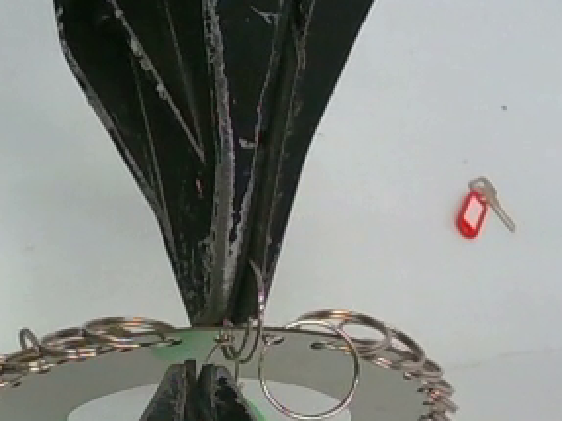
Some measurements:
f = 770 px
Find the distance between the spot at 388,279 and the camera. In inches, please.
Somewhere near 21.7 inches.
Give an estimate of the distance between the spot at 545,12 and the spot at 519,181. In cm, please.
Around 25.6 centimeters.
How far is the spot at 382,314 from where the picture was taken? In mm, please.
531 millimeters from the camera.
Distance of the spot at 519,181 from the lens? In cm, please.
About 67.4 centimeters.
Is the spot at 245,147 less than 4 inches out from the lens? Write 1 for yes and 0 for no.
0
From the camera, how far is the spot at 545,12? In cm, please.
Around 84.4 centimeters.
